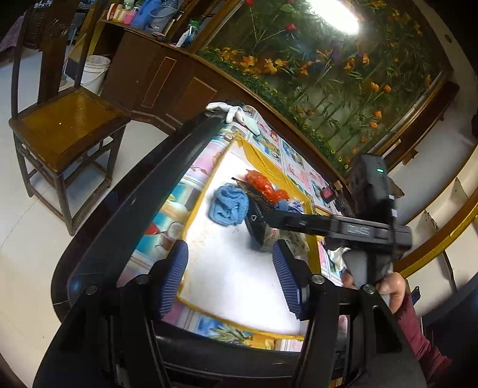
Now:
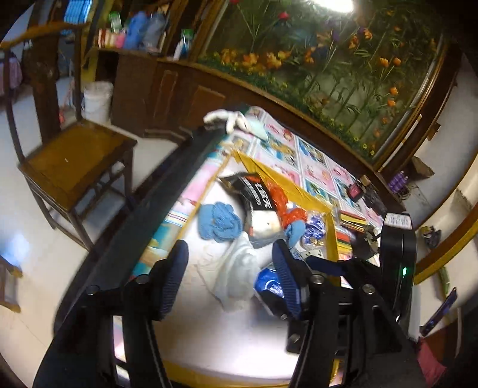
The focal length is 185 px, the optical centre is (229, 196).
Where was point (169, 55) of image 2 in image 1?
[172, 42]
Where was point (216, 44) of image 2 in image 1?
[219, 40]
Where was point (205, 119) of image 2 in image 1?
[207, 107]
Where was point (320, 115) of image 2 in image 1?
[303, 124]
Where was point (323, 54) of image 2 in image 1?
[318, 69]
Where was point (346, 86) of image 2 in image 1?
[333, 102]
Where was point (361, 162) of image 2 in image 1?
[335, 173]
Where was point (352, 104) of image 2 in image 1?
[335, 119]
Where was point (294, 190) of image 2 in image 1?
[281, 178]
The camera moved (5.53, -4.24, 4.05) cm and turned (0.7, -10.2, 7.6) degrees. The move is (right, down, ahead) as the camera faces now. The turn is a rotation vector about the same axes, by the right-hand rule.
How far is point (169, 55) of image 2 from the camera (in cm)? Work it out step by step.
Same point in image 1: (172, 42)
Lens distortion: too large to triangulate
Estimated depth ≈ 105.2 cm
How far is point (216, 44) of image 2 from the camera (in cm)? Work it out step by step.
Same point in image 1: (219, 40)
Lens distortion: too large to triangulate
Estimated depth ≈ 102.2 cm
